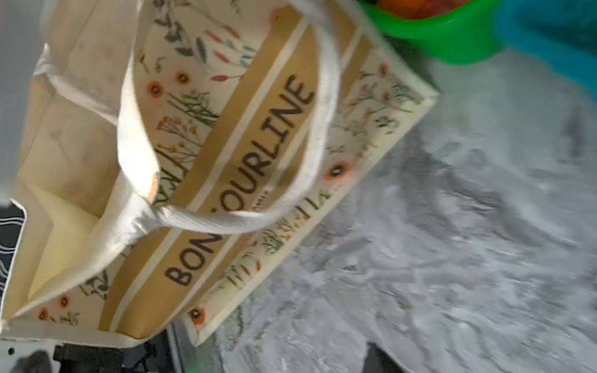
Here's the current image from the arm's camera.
- The canvas tote at (212, 148) is how far from the camera? Measure in cm. Answer in a sentence.
- It's roughly 32.3cm from the lens.
- Work out how far the point at (268, 103) is from the camera's viewpoint. Measure in cm. Tell me briefly.
- Maybe 33.6cm.
- Of the point at (190, 222) and the point at (541, 365), which lies nearer to the camera? Answer in a sentence.
- The point at (190, 222) is in front.
- i need the depth for the point at (480, 364)
Measure in cm. Answer in a sentence.
- I'd say 31.9cm.
- Along the viewing direction, how far away is the point at (406, 282)? Measure in cm. Tell me briefly.
- Maybe 36.7cm.
- How much distance separates the camera from the point at (399, 356)? Measure in cm. Answer in a sentence.
- The point at (399, 356) sits about 34.5cm away.
